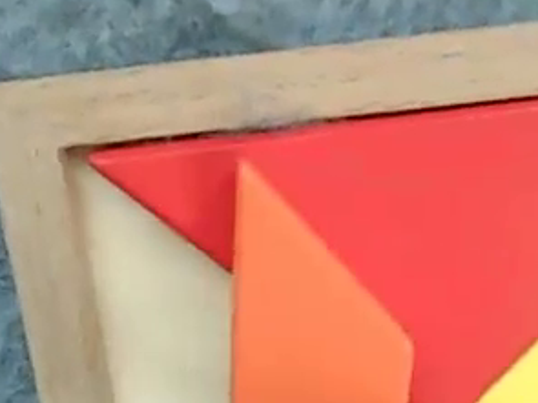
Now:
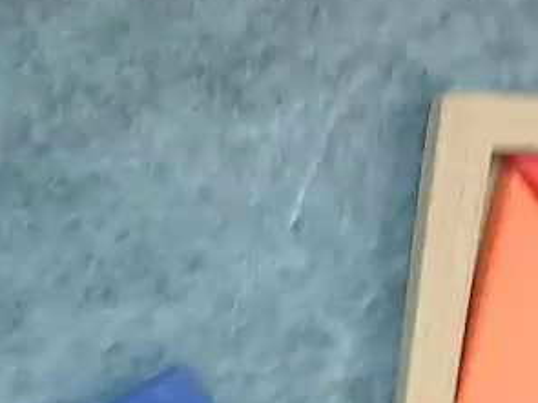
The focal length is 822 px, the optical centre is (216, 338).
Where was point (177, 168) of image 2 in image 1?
out of view
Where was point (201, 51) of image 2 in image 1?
out of view
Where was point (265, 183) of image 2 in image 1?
out of view
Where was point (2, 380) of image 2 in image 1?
out of view
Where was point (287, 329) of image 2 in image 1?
out of view
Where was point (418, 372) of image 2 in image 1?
out of view
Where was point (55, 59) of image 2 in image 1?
out of view
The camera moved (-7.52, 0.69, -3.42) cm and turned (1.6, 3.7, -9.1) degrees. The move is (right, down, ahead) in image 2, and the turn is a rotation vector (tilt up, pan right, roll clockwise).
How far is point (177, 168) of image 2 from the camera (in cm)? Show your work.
Match in image 1: out of view, so can't triangulate
Estimated depth ≈ 16.1 cm
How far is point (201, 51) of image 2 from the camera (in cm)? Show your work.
Match in image 1: out of view, so can't triangulate
Estimated depth ≈ 15.4 cm
